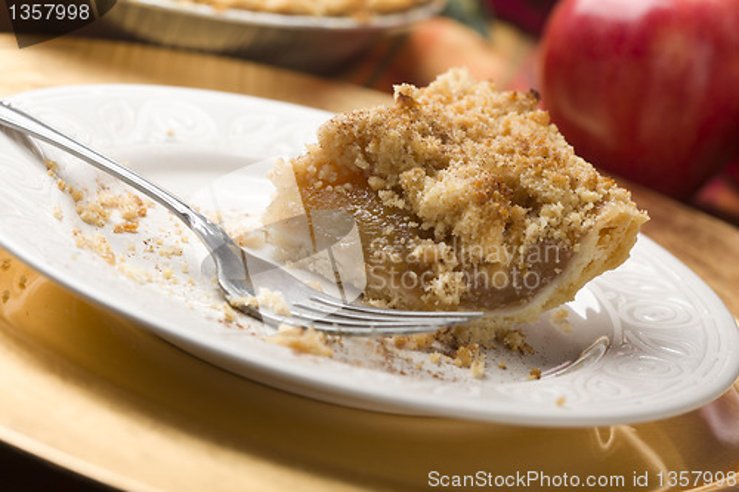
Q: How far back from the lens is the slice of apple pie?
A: 35.8 cm
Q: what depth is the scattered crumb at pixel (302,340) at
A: 31.6 cm
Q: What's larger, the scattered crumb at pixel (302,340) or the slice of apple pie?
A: the slice of apple pie
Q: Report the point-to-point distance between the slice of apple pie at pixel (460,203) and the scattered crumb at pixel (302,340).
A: 7.0 cm
